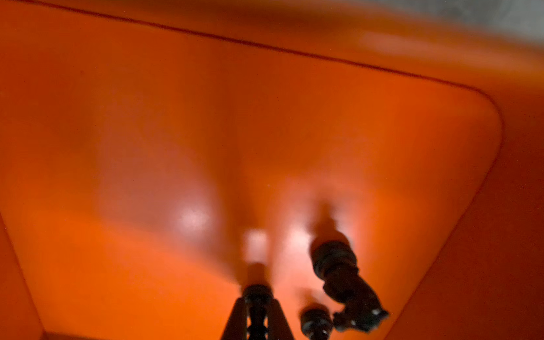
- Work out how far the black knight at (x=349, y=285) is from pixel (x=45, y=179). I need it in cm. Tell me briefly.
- It's about 11.8 cm.
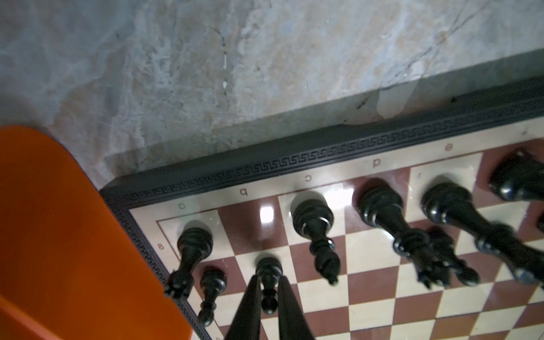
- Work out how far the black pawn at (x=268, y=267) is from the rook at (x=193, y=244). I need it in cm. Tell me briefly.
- It's about 4.2 cm.
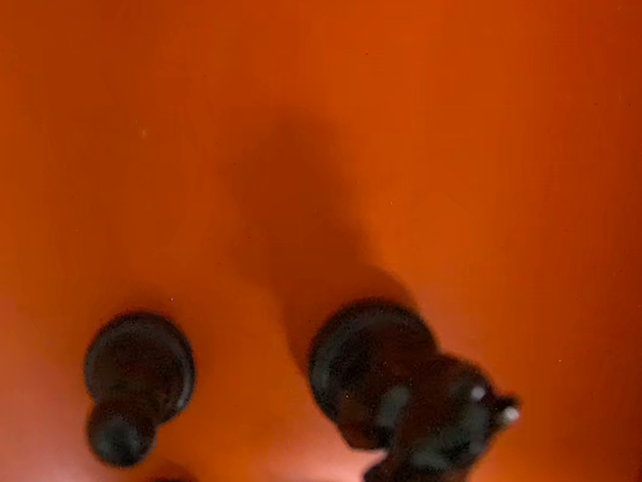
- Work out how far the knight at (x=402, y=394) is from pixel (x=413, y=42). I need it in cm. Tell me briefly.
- It's about 4.0 cm.
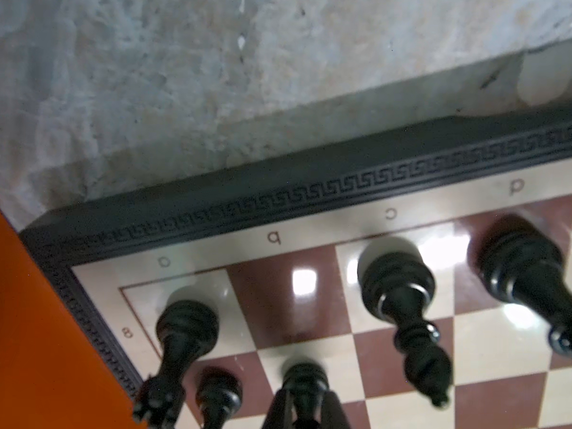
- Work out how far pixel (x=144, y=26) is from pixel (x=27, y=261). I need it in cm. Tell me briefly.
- It's about 7.9 cm.
